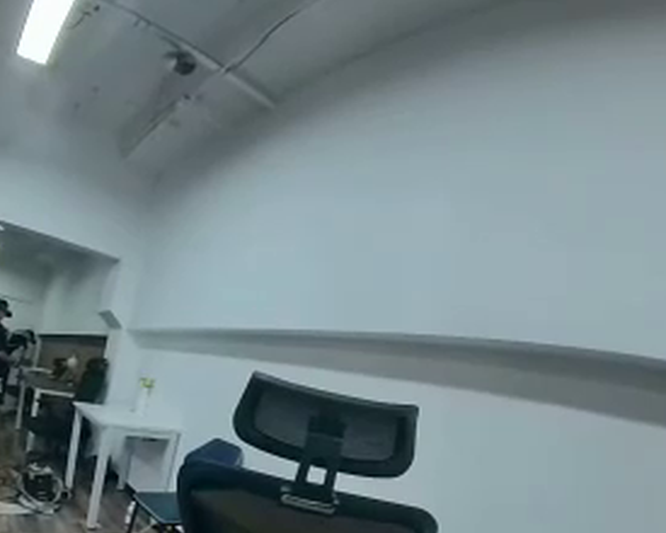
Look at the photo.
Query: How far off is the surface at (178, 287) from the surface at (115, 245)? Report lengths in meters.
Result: 1.092
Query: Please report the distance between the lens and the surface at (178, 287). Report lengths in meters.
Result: 2.676
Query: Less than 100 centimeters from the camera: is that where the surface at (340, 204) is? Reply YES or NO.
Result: NO
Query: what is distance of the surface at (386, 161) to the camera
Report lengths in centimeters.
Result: 182.2
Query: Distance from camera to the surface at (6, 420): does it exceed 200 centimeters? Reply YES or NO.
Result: YES
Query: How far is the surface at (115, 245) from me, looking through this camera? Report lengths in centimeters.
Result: 319.9
